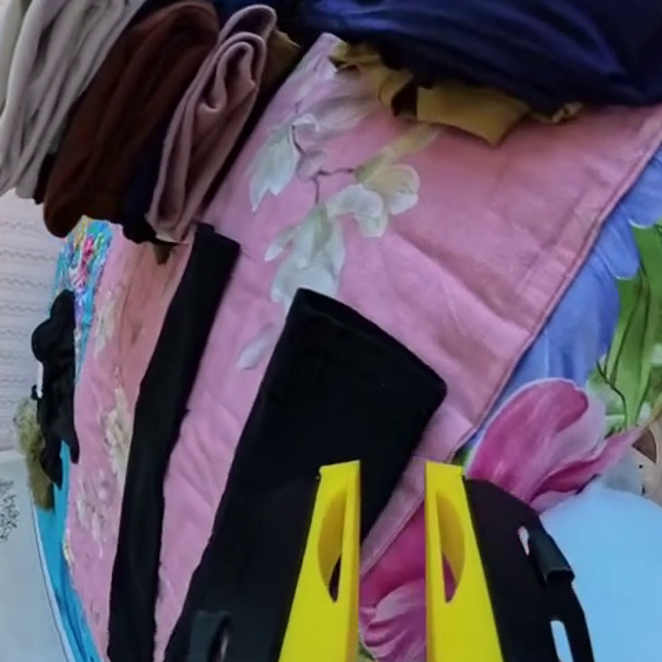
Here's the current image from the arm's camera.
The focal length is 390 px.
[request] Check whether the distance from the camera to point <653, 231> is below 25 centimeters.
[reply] yes
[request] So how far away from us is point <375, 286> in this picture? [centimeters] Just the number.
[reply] 23.5
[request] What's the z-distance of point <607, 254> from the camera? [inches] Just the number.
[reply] 6.0
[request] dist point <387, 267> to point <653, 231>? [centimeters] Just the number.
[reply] 14.3
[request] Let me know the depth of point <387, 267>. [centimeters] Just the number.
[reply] 23.1
